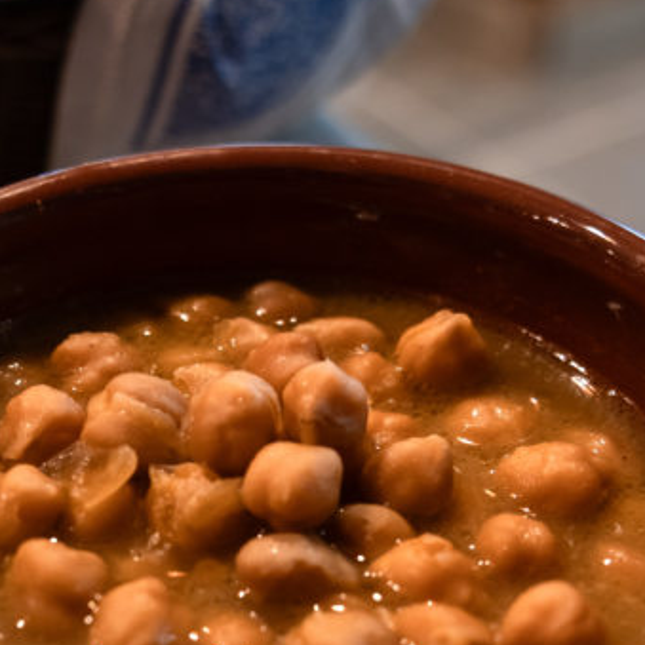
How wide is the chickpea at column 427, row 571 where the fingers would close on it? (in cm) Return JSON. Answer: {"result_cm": 1.0}
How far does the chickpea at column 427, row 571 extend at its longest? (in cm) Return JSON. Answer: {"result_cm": 1.6}
